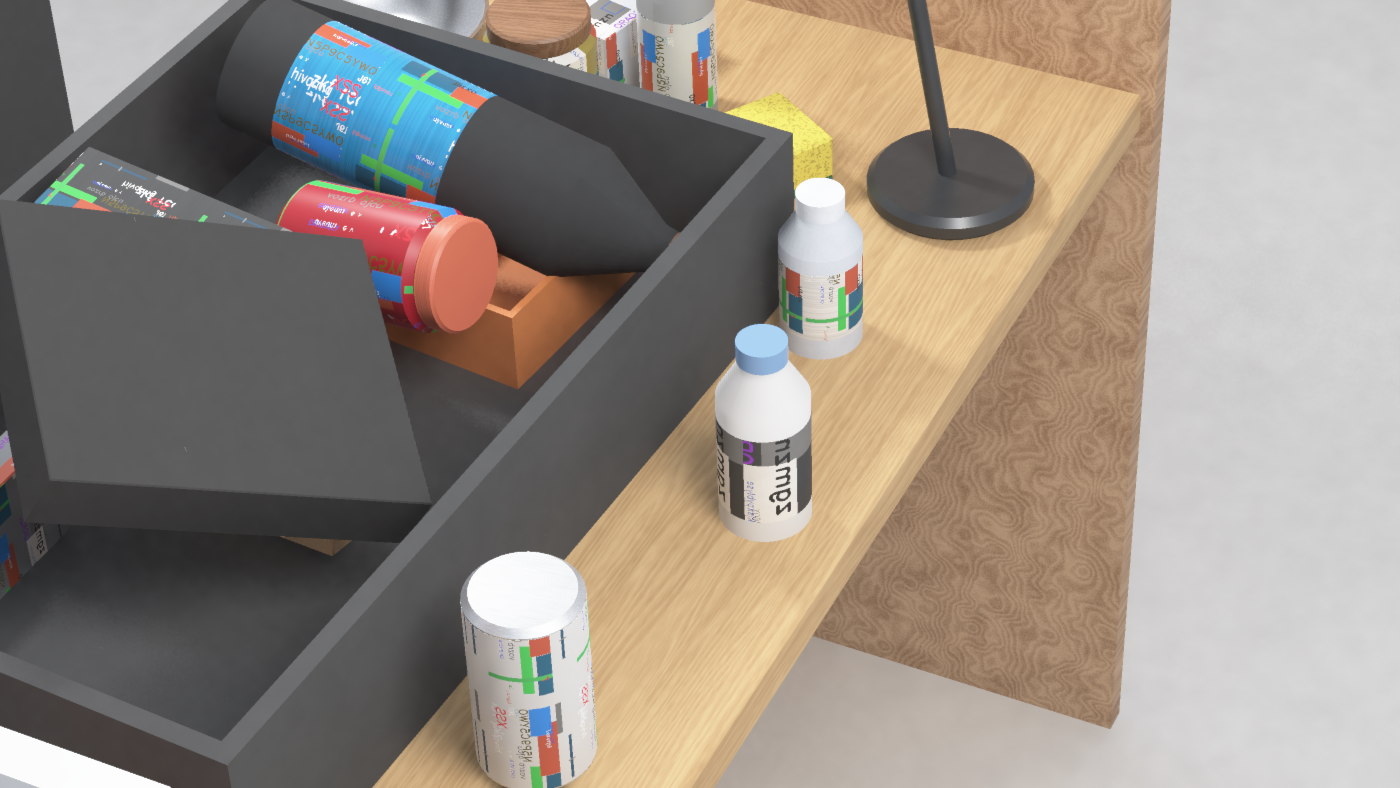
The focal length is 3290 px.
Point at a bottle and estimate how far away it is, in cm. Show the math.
Location: (436, 143)
Edges: (231, 50), (663, 251)
Size in pixels = √((663 − 231)² + (251 − 50)²) = 476 px
True size ≈ 29.5 cm
Distance = focal length × true size ÷ size in pixels = 3290 × 29.5 ÷ 476 = 203.9 cm
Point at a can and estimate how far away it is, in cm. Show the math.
Location: (529, 670)
Edges: (468, 674), (591, 666)
Size in pixels = √((591 − 468)² + (674 − 666)²) = 123 px
True size ≈ 6.4 cm
Distance = focal length × true size ÷ size in pixels = 3290 × 6.4 ÷ 123 = 171.2 cm
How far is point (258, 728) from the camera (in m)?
1.648
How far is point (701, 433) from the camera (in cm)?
199.5
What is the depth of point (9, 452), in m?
1.885
